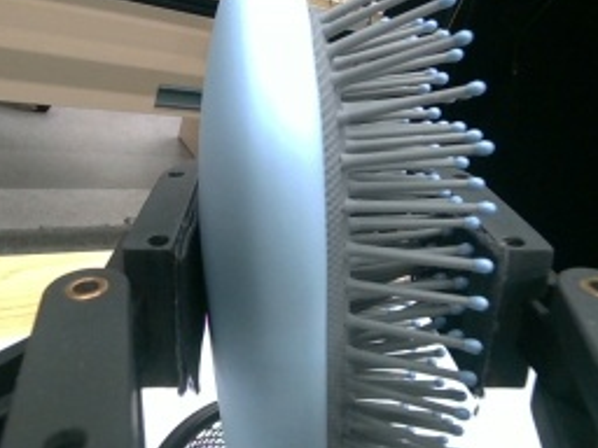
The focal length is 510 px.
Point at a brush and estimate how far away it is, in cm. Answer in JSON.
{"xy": [307, 169], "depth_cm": 7.1}
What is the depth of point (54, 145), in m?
1.753
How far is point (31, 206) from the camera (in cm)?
142.4
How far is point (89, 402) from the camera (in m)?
0.053
